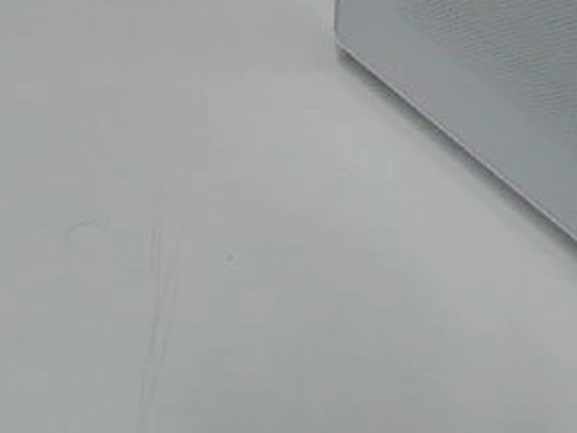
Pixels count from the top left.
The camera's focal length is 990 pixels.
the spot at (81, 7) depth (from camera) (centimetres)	57.3
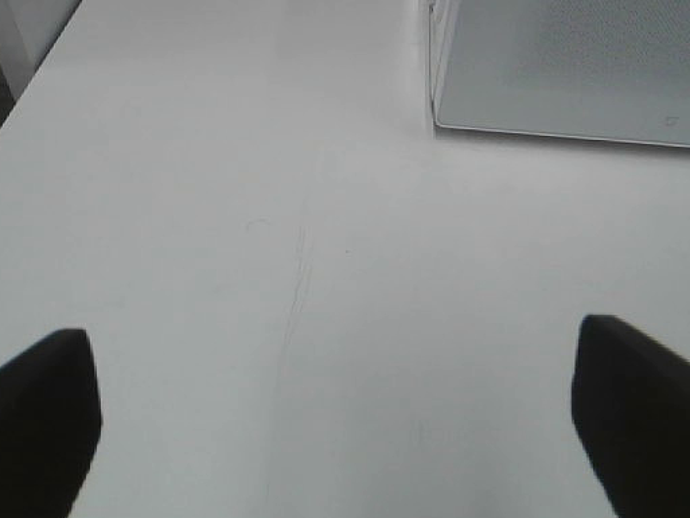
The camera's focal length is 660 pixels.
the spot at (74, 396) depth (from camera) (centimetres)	11.2
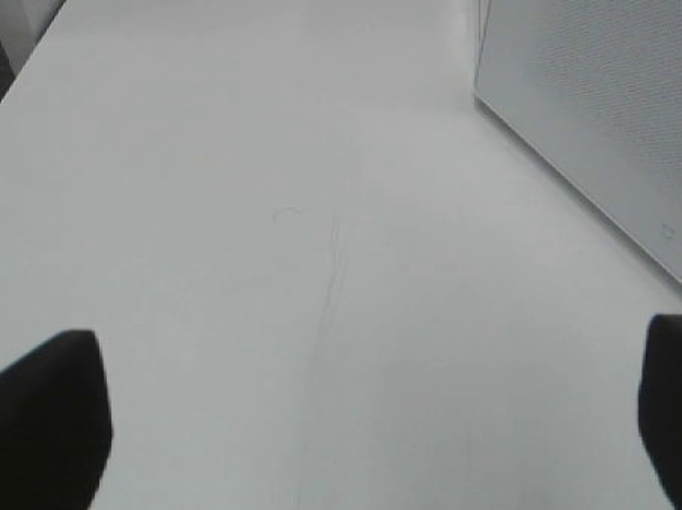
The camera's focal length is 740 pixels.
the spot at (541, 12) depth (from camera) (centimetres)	42.9
